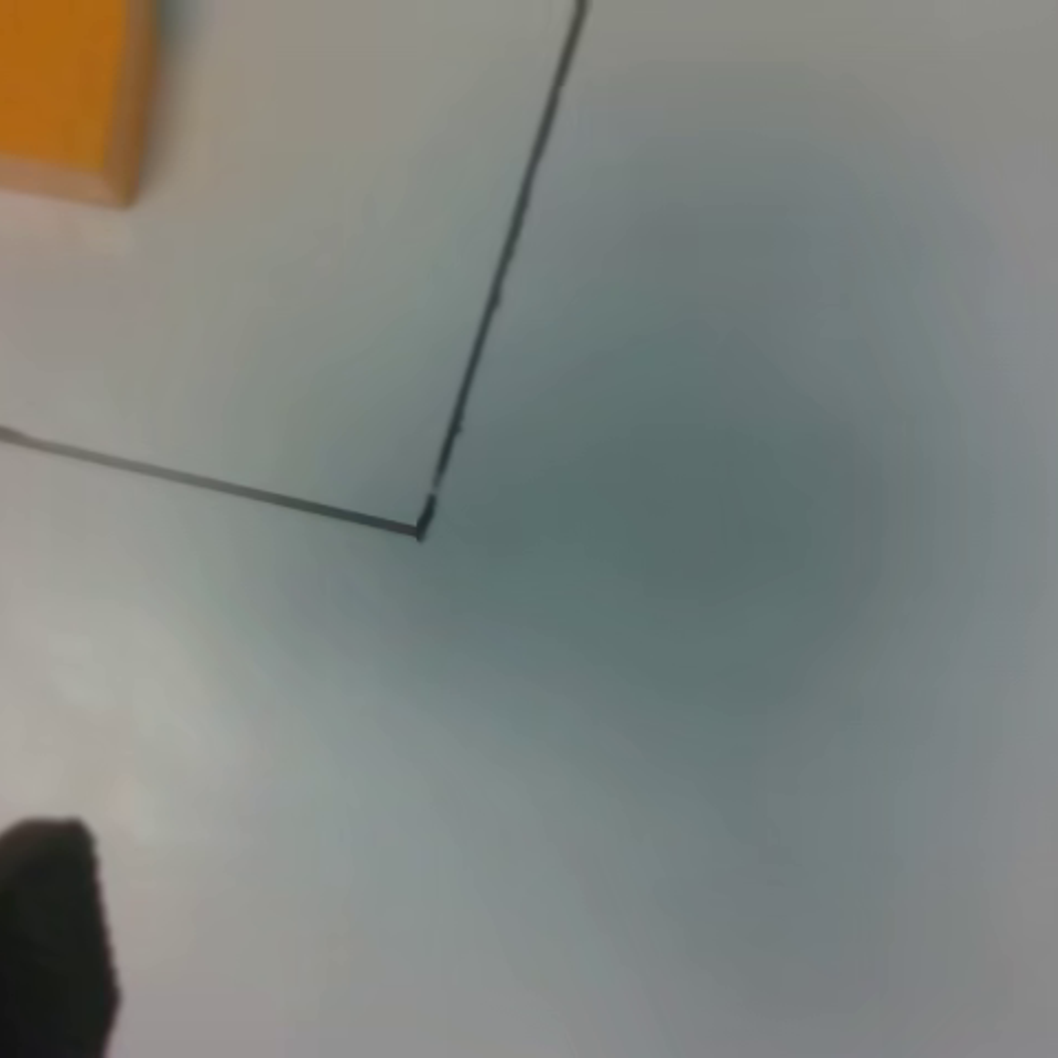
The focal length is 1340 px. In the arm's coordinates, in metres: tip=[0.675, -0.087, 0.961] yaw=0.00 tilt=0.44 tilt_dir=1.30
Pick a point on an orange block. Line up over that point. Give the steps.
Orange block: at (12, 93)
Where the gripper would land: (438, 674)
Offset right in the image: about -0.085 m
Offset up in the image: about 0.116 m
Image right, in the arm's axes = (cos(yaw), sin(yaw)) = (cos(0.00), sin(0.00)) = (1.000, 0.000)
Image up, in the arm's axes = (-sin(yaw), cos(yaw)) = (0.000, 1.000)
Move = offset right * image right + offset up * image up = -0.085 * (1.000, 0.000) + 0.116 * (0.000, 1.000) = (-0.085, 0.116) m
New position = tip + move = (0.675, -0.087) + (-0.085, 0.116) = (0.590, 0.029) m
Distance to move = sqrt((-0.085)^2 + 0.116^2) = 0.144 m
Lined up before the move (within 0.02 m)? 0.144 >= 0.02, so no
